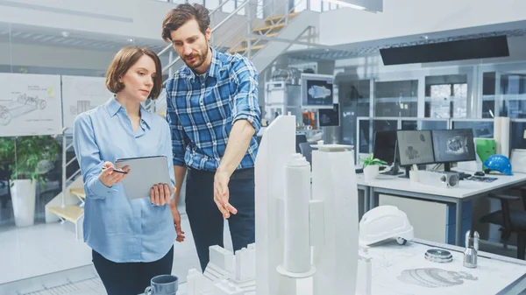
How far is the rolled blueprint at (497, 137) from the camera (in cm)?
477.0
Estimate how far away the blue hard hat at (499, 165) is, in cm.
441.0
